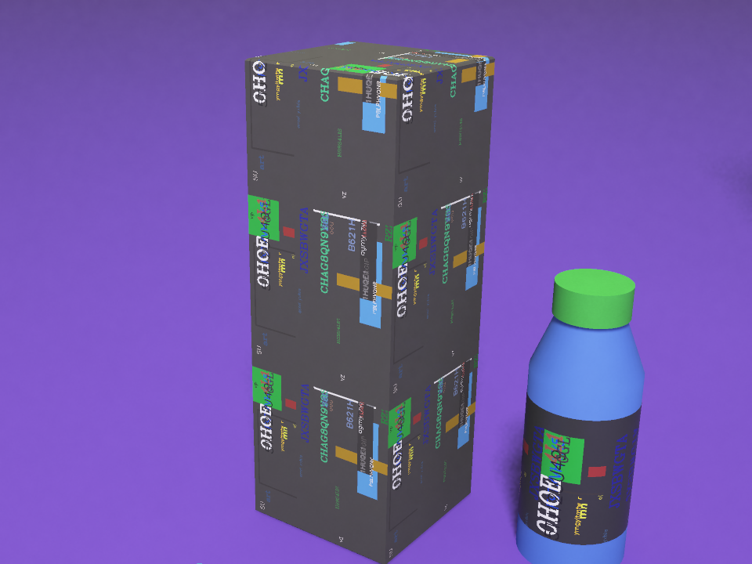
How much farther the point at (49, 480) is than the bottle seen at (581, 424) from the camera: 8.4 cm.
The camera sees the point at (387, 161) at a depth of 36.8 cm.
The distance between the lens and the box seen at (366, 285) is 38.9 cm.
